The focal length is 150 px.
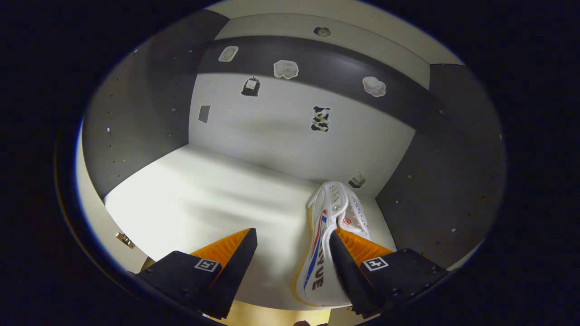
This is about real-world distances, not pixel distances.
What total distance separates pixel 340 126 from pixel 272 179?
16.9 centimetres

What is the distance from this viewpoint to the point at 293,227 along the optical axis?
0.18 metres

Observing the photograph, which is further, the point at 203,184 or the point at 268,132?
the point at 268,132

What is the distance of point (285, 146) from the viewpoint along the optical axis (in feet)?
0.91

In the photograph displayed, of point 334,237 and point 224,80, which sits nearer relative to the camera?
point 334,237

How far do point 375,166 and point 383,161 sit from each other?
22mm

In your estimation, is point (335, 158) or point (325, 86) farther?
point (335, 158)

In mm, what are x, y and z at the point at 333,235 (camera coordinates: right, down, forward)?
(42, 76, 122)

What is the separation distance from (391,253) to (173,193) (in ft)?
0.86

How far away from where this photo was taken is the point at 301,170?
29.7cm

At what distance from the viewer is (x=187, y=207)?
0.496ft

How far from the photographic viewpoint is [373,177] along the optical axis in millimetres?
279

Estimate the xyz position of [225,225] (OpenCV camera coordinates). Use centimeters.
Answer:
(-7.9, 8.1, 15.1)

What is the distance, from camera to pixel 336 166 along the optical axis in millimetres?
283

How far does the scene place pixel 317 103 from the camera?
23.1cm

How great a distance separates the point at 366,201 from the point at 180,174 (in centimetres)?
37.4

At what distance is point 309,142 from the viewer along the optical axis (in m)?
0.27

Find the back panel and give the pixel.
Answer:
(281, 127)
